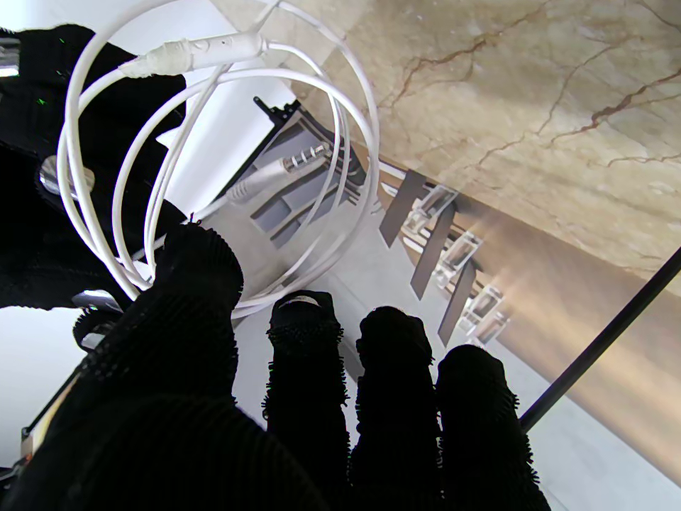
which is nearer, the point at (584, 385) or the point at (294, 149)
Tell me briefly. The point at (584, 385), by the look of it.
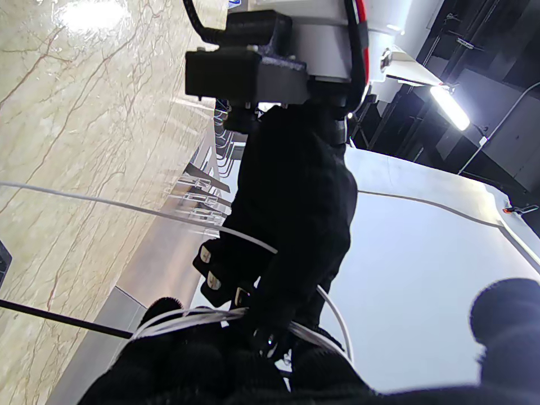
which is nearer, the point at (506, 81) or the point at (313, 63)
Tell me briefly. The point at (313, 63), by the look of it.
